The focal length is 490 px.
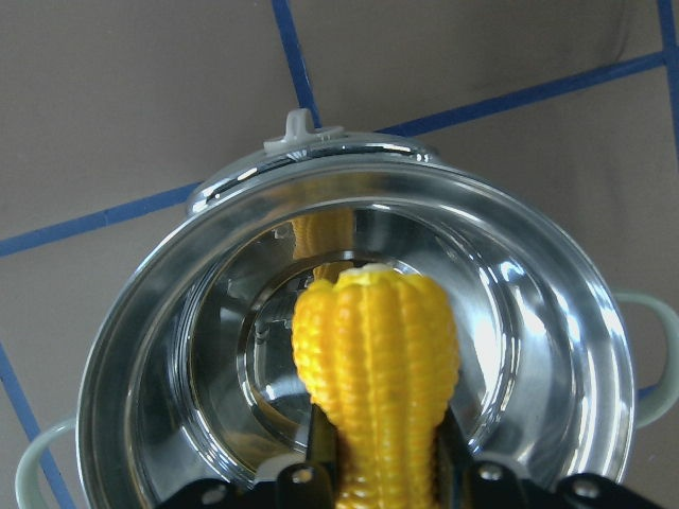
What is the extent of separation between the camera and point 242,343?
282mm

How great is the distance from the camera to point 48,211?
12.07 inches

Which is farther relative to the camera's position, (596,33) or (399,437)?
(596,33)

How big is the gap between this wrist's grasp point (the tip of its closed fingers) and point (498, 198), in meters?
0.10

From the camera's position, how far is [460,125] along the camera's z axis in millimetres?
320

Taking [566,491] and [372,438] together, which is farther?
[372,438]

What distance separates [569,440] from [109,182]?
0.30 m

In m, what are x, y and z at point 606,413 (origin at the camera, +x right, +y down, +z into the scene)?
(0.118, 0.072, 0.220)

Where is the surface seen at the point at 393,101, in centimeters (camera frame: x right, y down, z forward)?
(3.1, -9.7, 31.4)

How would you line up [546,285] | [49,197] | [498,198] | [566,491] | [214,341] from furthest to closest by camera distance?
[49,197], [214,341], [546,285], [498,198], [566,491]

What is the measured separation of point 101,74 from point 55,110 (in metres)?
0.04

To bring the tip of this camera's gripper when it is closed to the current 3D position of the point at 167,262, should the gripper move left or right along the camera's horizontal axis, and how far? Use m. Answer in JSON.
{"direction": "left", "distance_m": 0.080}

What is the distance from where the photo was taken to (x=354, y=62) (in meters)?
0.31

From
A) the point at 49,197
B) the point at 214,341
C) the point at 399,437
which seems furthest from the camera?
the point at 49,197

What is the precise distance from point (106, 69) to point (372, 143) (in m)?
0.19

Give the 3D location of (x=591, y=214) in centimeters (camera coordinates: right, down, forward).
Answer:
(17.2, -2.7, 34.0)

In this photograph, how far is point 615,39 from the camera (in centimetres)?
31.9

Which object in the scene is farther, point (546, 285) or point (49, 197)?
point (49, 197)

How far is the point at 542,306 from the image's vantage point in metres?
0.23

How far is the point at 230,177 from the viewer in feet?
0.69

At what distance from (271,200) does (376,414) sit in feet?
0.30

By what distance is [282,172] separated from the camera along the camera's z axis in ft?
0.62

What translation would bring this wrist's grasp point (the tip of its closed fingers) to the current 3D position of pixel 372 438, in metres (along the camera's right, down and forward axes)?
(-0.004, -0.006, -0.020)

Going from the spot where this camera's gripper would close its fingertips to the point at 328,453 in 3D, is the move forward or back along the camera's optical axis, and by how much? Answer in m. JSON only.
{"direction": "back", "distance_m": 0.034}

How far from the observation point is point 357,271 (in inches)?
5.98

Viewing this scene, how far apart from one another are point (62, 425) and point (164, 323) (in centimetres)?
6.8

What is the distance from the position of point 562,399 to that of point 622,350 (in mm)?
42
